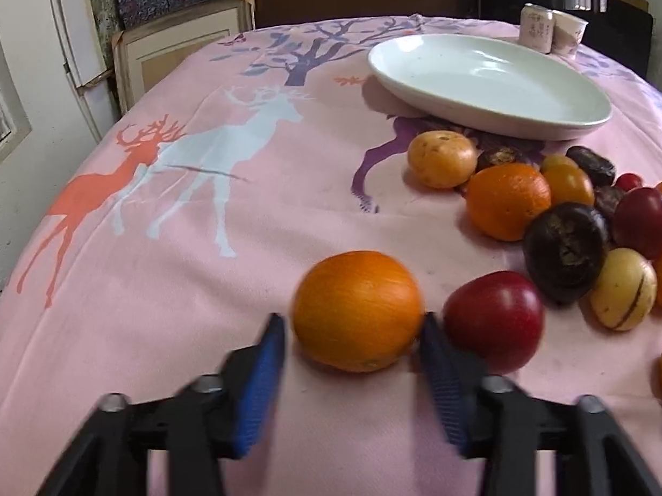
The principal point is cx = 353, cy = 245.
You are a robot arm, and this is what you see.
x, y, z in cm of the red plum relative to the camera (x right, y down, z forward)?
4.6, 2.6, 9.8
